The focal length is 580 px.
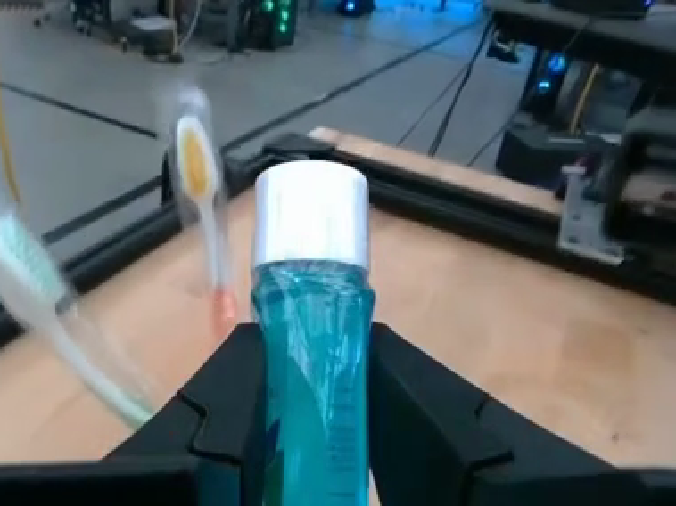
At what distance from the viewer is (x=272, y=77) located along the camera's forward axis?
3888 millimetres

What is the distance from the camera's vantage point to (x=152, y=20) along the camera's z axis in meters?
4.000

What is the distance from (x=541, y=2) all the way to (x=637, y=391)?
820 mm

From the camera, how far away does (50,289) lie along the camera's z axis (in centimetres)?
15.3

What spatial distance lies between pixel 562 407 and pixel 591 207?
27.7 centimetres

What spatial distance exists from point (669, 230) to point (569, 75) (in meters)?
3.707

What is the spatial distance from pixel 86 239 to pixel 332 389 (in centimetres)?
200.4

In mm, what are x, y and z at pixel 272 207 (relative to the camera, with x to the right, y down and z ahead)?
(-12, -8, 103)

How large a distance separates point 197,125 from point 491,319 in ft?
0.982

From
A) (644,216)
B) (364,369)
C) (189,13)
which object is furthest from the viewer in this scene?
(189,13)

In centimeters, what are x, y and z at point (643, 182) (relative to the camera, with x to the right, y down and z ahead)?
(11.4, -2.7, 23.5)

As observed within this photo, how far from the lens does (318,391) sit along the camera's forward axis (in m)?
0.091

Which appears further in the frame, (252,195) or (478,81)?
(478,81)

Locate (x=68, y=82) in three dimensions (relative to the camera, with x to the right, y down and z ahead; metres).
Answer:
(-1.590, -1.009, 3.219)

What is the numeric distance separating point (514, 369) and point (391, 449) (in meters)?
0.331

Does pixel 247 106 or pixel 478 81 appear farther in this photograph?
pixel 478 81

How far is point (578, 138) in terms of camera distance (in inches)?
114.70

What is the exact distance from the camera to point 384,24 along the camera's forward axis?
18.058 feet

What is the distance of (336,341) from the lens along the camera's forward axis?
9.4 cm

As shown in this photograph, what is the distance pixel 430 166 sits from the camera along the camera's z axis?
2.221 ft

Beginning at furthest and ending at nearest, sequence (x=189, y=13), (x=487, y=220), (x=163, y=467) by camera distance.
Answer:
(x=189, y=13)
(x=487, y=220)
(x=163, y=467)

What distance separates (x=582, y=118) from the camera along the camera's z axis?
11.076 ft

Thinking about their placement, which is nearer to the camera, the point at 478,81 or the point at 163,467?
the point at 163,467
